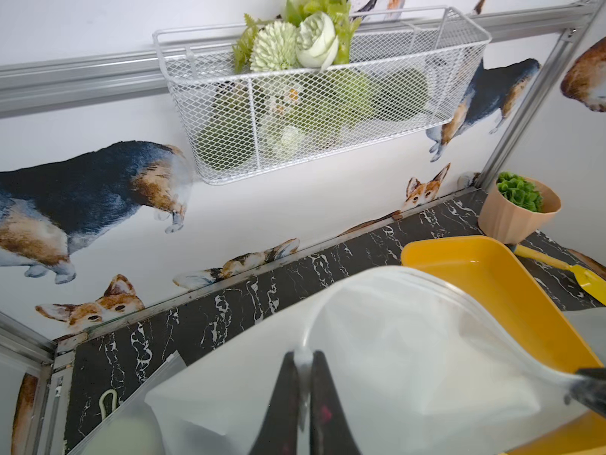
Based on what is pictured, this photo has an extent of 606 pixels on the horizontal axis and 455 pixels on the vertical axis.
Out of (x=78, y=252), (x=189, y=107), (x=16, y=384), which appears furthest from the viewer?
(x=16, y=384)

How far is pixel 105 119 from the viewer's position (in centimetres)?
30.2

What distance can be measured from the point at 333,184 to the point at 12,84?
1.499 ft

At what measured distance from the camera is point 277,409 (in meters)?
0.069

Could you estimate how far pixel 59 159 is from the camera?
1.008 ft

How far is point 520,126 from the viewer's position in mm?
668

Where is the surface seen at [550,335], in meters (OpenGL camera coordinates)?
(0.450, -0.183, -0.462)

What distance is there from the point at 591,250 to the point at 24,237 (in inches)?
44.09

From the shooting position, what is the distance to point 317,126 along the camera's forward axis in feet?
0.916

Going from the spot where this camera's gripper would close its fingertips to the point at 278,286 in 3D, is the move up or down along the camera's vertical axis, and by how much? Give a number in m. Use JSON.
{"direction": "down", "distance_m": 0.075}

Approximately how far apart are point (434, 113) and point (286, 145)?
0.229m

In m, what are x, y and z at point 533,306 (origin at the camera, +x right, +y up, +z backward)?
(0.446, -0.143, -0.490)

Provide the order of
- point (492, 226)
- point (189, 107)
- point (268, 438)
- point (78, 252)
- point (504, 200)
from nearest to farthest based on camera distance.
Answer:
point (268, 438)
point (189, 107)
point (78, 252)
point (504, 200)
point (492, 226)

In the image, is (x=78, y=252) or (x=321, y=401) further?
(x=78, y=252)

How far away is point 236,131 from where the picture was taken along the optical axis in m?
0.244

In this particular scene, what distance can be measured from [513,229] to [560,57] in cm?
37.7

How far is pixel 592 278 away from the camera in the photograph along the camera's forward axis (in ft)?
1.815

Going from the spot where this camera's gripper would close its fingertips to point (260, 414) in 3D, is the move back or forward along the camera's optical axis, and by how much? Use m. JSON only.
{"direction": "forward", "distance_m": 0.023}

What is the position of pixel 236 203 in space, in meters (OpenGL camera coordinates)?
(-0.122, 0.043, -0.466)

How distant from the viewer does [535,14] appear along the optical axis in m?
0.453

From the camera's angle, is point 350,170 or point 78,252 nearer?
point 78,252

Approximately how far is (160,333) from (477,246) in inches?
27.36

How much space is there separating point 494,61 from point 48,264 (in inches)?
34.60

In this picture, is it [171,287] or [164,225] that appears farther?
[171,287]

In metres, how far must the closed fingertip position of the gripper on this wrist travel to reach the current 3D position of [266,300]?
0.473

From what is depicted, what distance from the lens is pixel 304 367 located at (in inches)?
3.37

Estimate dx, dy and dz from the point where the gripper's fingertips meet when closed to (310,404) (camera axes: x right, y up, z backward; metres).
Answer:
(0.002, -0.001, 0.019)
